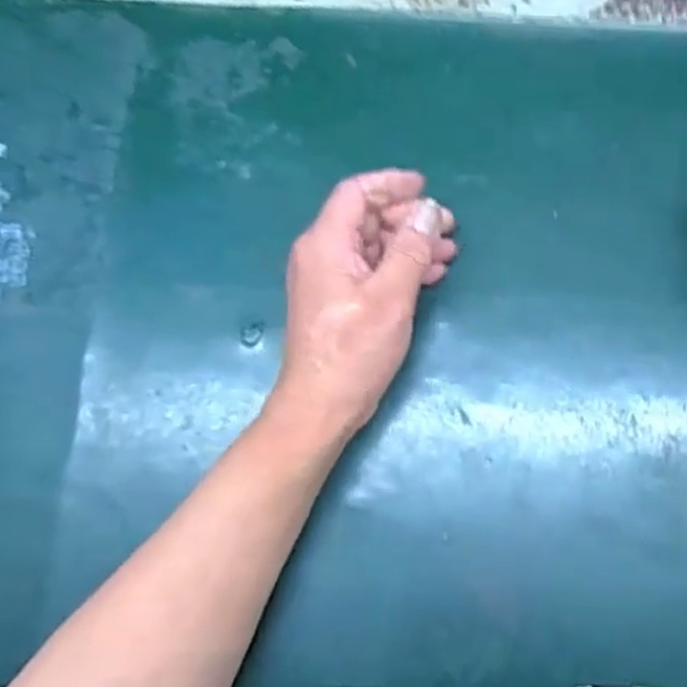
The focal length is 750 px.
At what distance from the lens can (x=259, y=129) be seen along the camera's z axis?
0.46 m

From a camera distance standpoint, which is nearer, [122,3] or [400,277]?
[400,277]

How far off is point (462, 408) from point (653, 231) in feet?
0.50

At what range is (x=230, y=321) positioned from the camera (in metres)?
0.44

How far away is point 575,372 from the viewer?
40.6cm

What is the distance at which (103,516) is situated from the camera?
1.434ft

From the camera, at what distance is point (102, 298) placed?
0.45 meters

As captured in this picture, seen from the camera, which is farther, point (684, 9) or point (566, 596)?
point (684, 9)

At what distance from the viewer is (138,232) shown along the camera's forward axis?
0.46m

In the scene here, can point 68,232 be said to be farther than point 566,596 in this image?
Yes

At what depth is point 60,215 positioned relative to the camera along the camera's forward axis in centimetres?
46.6

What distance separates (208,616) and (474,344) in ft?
0.61

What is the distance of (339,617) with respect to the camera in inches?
15.70

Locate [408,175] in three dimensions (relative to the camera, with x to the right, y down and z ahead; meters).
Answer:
(0.037, -0.090, 0.395)

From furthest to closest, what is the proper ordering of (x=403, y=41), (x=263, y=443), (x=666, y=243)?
(x=403, y=41) > (x=666, y=243) > (x=263, y=443)

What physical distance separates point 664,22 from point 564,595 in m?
0.34

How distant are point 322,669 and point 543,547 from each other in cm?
12.6

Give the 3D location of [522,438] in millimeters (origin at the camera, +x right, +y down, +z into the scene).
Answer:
(100, 51, 402)

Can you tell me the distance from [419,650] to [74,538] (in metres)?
0.19

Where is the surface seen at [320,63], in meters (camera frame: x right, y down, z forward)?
(-0.010, -0.170, 0.457)

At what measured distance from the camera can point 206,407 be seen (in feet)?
1.42

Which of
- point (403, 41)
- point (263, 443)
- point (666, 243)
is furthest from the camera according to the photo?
point (403, 41)

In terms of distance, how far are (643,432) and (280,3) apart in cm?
33.9
